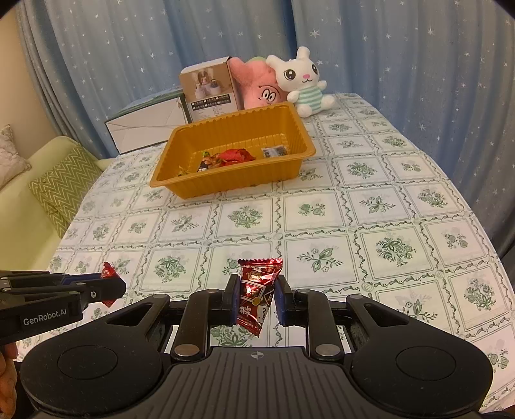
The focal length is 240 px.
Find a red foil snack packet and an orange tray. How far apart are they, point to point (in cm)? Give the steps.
Red foil snack packet: at (260, 274), depth ≈ 13.9 cm
Orange tray: at (256, 128), depth ≈ 49.9 cm
Offset across the image ≈ 23.6 cm
Depth offset = 49.9 - 13.9 = 36.0 cm
Total distance = √(offset across the image² + depth offset²) = √(23.6² + 36.0²) = 43.0 cm
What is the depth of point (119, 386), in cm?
3.9
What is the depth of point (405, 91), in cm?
64.2
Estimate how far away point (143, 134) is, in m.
0.623
